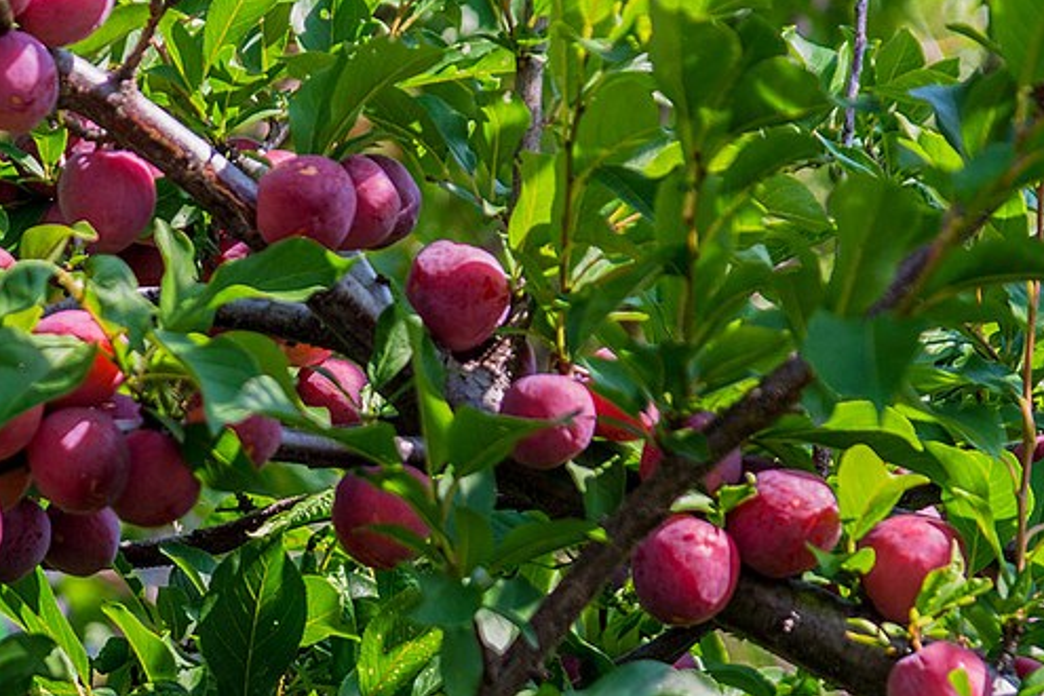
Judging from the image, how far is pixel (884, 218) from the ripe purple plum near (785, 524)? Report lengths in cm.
The segment joining pixel (884, 218) and the ripe purple plum near (785, 524) has a length of 20.1 centimetres.
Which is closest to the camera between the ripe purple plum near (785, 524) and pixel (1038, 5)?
The ripe purple plum near (785, 524) and pixel (1038, 5) differ in depth, and the closer of them is pixel (1038, 5).
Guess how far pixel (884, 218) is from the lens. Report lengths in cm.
Looking through the camera, pixel (884, 218) is about 88.1 centimetres away.
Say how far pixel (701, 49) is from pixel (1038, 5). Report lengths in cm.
The actual distance between pixel (701, 49) and pixel (1038, 5) is close to 11.4 centimetres.
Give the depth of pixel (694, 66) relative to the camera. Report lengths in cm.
In this image, the depth of pixel (694, 66) is roughly 91.3 centimetres.
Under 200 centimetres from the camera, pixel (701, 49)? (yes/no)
Yes
